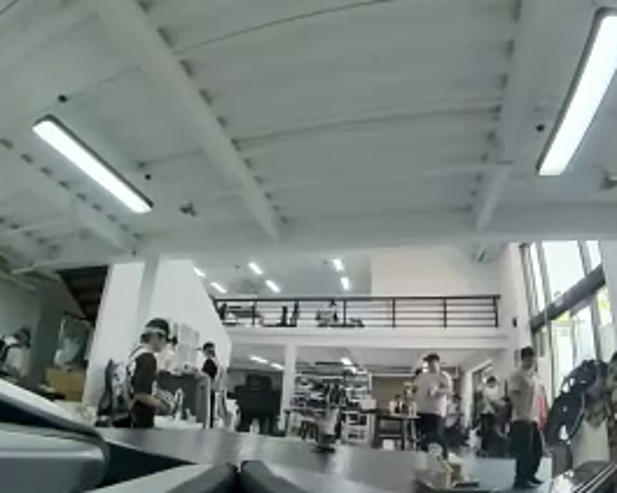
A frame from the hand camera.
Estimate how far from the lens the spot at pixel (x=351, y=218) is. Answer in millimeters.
3776 mm
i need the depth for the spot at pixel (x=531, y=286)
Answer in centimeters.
519.9 cm
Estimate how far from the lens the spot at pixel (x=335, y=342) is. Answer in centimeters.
526.7 cm
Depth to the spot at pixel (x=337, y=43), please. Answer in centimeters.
199.9 cm
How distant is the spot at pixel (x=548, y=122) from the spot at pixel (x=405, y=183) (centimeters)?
125.5 cm
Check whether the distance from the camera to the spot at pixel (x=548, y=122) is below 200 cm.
no
